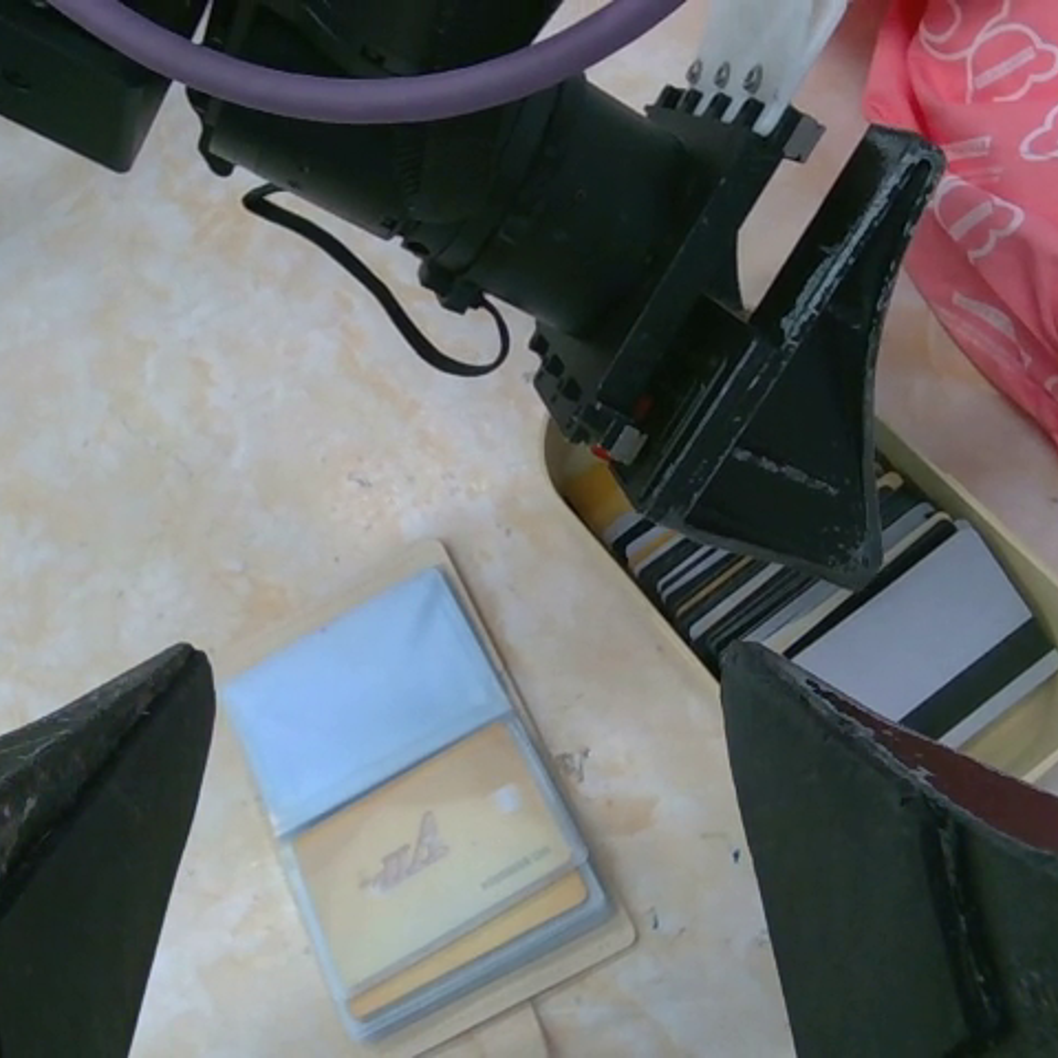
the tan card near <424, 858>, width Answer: About 2.1 inches
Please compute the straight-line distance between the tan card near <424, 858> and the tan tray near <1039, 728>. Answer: About 7.8 inches
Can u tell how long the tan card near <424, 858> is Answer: About 3.4 inches
